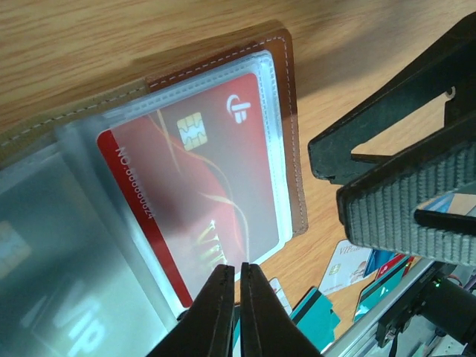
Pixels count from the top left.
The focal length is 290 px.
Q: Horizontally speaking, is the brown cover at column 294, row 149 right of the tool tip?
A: Yes
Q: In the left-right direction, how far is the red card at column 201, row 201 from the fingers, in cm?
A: Left by 1.4 centimetres
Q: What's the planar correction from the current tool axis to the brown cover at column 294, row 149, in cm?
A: Right by 2.6 centimetres, up by 2.3 centimetres
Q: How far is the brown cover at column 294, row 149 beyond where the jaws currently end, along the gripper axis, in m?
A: ~0.060 metres
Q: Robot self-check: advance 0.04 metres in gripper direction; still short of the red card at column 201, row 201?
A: No
